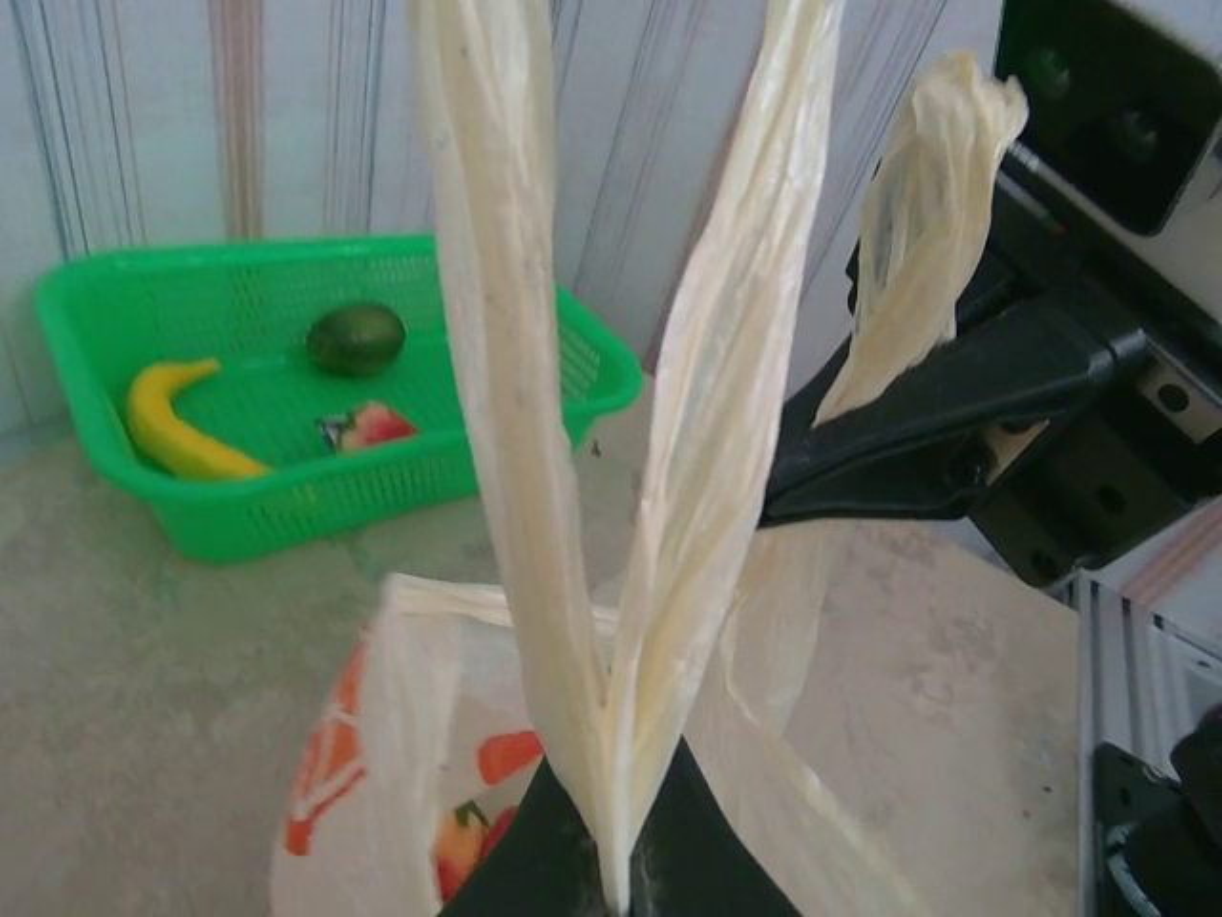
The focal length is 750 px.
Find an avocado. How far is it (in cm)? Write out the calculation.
Pixel: (356, 339)
Edges: (304, 340), (403, 340)
Span in pixels = 403 - 304 = 99 px
Real span ~ 7.8 cm
Depth = focal length * real span / span in pixels = 750 * 7.8 / 99 = 59.1 cm
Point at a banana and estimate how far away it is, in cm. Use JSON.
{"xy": [182, 425], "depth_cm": 49.4}
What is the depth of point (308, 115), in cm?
60.7
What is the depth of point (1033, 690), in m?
0.572
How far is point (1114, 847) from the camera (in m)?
0.464
